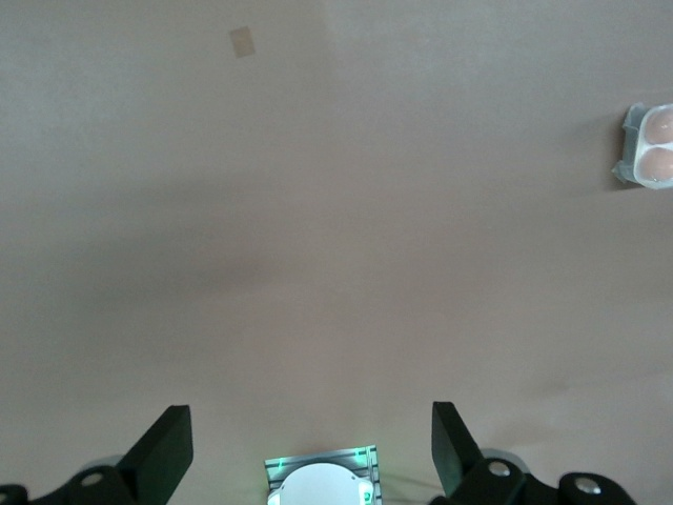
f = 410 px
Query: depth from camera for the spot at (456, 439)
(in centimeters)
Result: 12.0 cm.
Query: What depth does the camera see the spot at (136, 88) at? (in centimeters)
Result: 48.1 cm.
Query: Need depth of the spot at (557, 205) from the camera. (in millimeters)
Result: 570 mm.
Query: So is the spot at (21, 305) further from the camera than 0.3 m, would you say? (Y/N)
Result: Y.
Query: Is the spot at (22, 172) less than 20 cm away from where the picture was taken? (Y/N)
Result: N.
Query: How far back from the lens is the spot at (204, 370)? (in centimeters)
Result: 62.6 cm.
